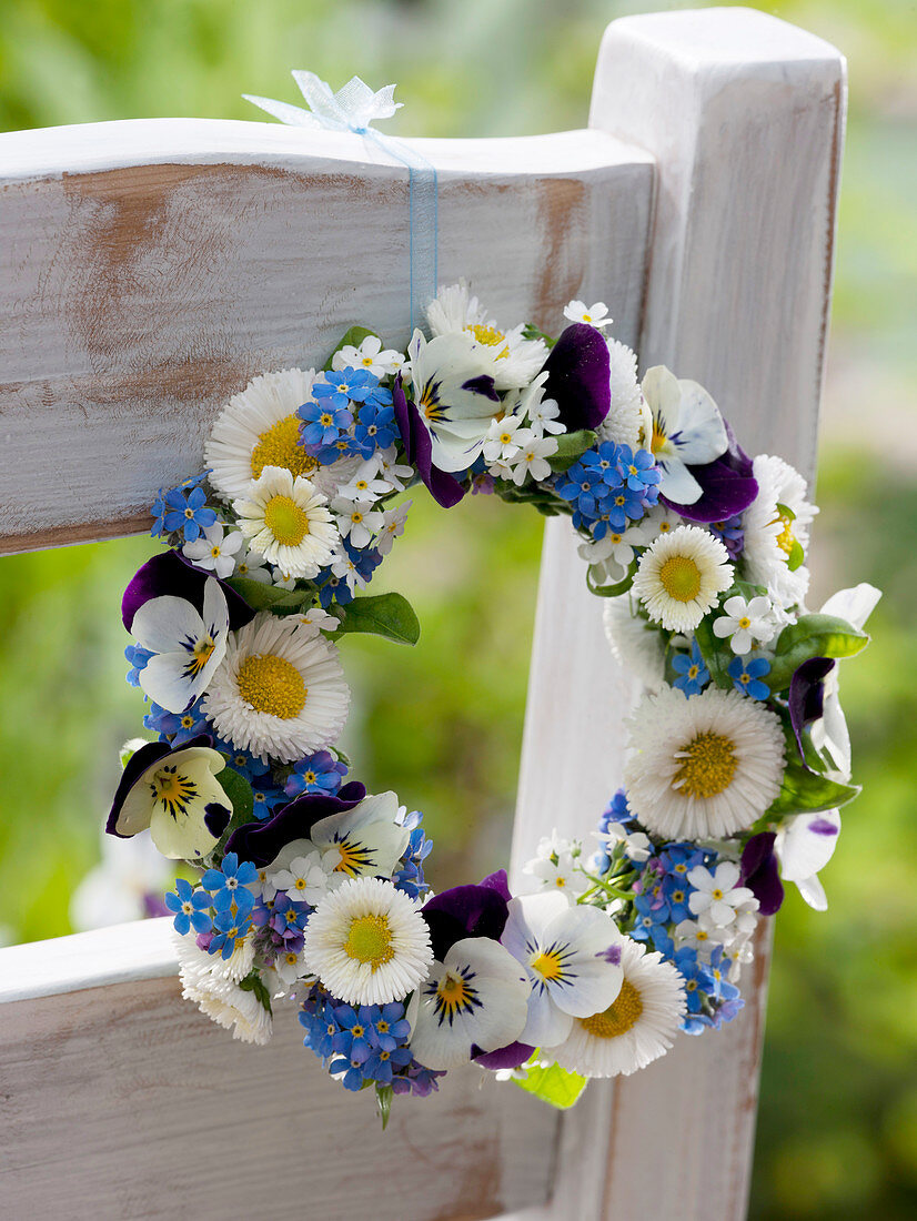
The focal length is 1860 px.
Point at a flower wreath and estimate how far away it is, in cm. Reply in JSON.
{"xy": [364, 853], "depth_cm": 38.6}
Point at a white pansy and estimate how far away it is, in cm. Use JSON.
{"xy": [832, 708], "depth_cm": 43.1}
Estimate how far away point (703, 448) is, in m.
0.41
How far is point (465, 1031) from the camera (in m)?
0.39
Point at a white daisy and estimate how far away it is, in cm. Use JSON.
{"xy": [702, 762], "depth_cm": 41.7}
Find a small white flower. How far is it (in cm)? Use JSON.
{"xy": [627, 1020], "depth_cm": 40.8}
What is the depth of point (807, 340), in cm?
43.7
